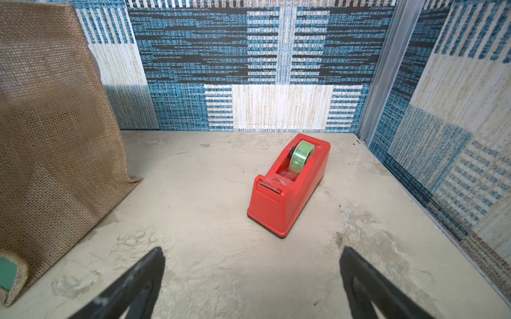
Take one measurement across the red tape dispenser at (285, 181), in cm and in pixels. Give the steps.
Real span ≈ 15.2 cm
Opposite edges: (260, 224), (313, 138)
Span in the image = √((313 − 260)² + (224 − 138)²) = 101 px
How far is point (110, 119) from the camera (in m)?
0.253
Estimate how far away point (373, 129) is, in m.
0.462
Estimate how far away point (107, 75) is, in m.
0.443
